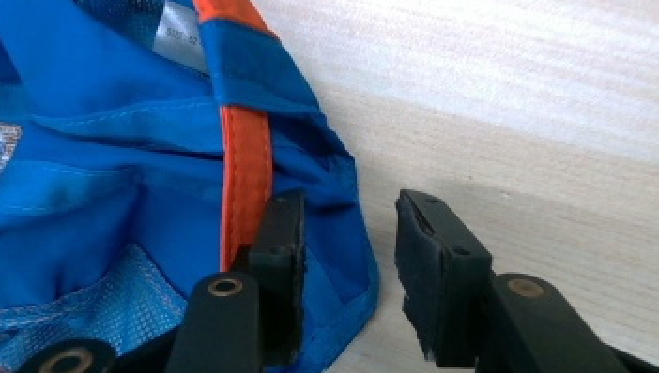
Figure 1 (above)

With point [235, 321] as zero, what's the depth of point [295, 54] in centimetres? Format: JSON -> {"estimate_cm": 7.3}
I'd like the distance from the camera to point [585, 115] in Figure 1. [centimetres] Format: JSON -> {"estimate_cm": 11.6}
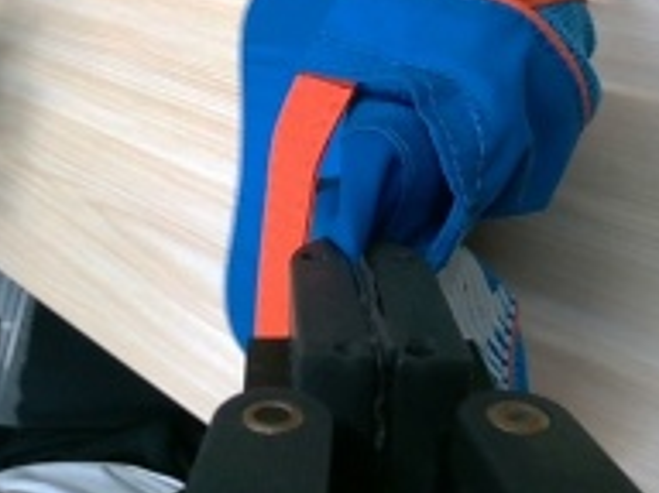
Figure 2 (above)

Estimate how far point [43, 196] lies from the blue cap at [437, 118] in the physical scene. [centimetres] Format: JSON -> {"estimate_cm": 35.5}
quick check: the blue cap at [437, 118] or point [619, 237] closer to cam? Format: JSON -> {"estimate": "blue cap at [437, 118]"}
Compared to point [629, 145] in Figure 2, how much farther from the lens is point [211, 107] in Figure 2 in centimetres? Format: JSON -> {"estimate_cm": 11.3}
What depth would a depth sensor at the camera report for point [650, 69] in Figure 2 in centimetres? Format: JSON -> {"estimate_cm": 24.0}
